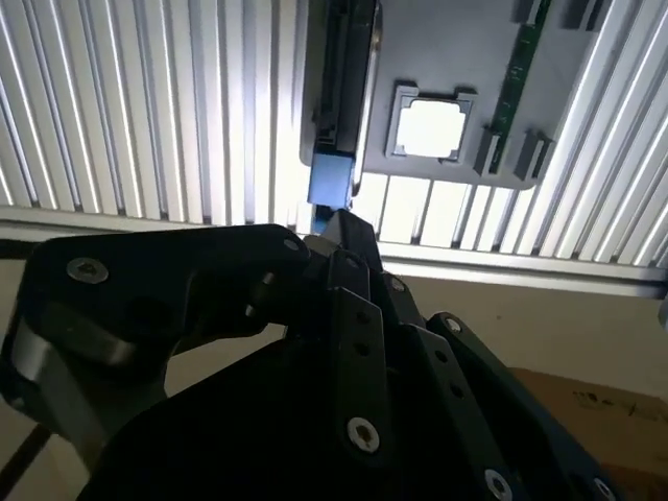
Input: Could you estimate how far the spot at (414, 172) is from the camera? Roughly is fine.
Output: 35 cm.
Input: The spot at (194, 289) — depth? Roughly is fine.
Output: 9 cm.
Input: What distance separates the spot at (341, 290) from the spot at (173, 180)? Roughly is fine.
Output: 31 cm.
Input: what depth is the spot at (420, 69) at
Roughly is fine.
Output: 31 cm.
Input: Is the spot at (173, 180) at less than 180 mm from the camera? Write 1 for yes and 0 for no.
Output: 0
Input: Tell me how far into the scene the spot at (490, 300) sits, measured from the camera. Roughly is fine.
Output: 137 cm.
